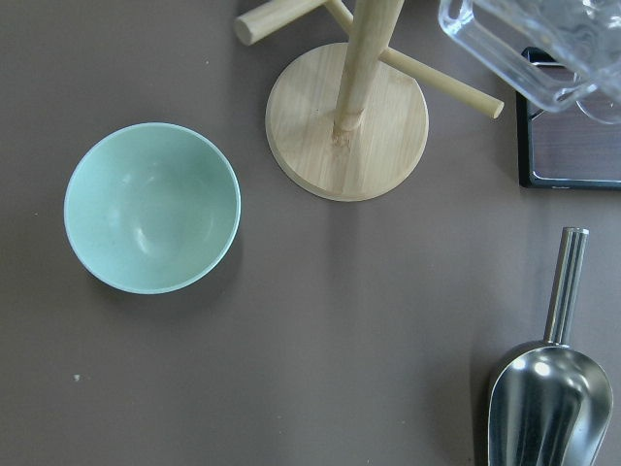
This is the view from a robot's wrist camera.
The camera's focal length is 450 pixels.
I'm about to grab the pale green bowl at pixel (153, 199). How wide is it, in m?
0.133 meters

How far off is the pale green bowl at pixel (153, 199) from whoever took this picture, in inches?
15.4 inches

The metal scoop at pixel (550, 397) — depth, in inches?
14.5 inches

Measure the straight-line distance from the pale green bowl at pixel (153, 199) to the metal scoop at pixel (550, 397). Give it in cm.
37.3 centimeters

